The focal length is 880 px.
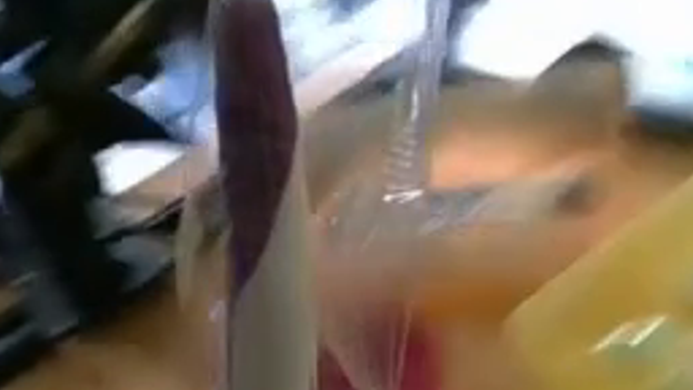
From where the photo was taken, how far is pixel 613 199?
633 mm

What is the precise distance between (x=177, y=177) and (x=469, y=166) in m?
0.292

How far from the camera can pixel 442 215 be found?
2.072 ft

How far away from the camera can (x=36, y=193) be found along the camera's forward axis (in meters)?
0.644

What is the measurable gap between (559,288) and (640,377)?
5.8cm

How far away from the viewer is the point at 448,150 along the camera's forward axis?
29.09 inches

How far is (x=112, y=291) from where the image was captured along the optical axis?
0.686 meters

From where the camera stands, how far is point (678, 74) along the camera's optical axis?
8.434 feet

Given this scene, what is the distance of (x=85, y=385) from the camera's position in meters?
0.616

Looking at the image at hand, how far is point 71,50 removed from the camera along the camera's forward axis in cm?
43.4

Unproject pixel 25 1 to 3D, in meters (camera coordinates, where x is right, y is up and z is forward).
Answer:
(-0.161, 0.098, 0.434)

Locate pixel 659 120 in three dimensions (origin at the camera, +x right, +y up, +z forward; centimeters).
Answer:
(21.7, 4.9, 68.3)

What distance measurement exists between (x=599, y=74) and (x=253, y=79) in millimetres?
635

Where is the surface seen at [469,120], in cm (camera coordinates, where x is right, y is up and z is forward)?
(9.2, 5.6, 72.5)

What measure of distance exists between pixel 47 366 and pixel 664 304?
17.12 inches

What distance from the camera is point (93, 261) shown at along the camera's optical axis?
2.220 feet
